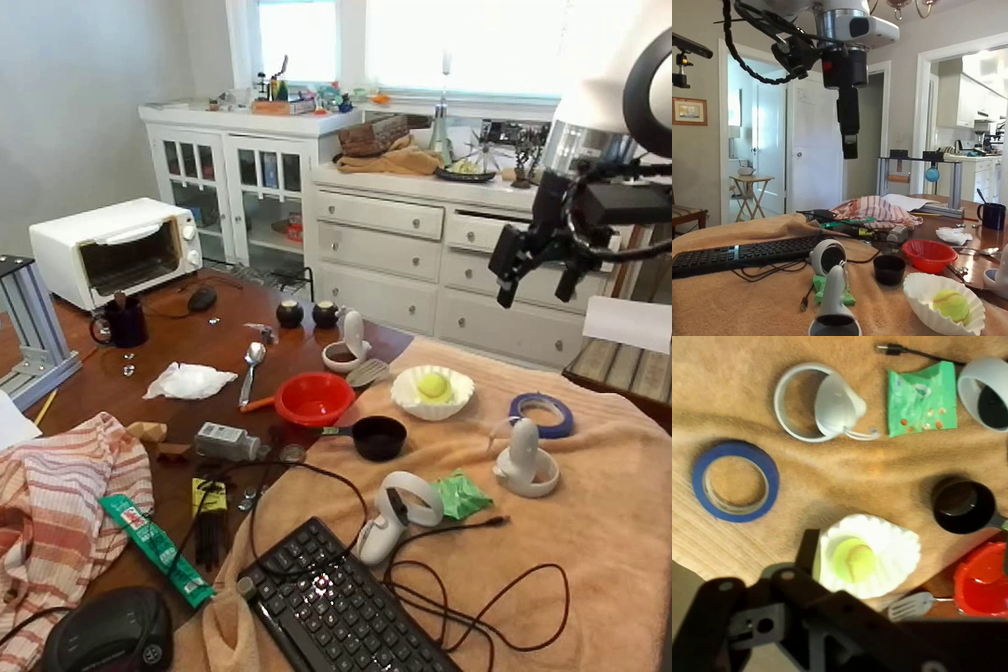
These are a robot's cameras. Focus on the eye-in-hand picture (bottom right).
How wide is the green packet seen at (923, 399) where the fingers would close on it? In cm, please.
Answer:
8.9 centimeters
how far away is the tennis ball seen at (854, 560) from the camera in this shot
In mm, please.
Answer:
477 millimeters
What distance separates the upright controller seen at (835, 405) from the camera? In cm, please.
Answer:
33.1 centimeters
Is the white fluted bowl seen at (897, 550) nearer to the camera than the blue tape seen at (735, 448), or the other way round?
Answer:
the blue tape
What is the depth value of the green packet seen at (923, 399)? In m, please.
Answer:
0.416 meters
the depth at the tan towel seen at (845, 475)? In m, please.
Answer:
0.470 meters
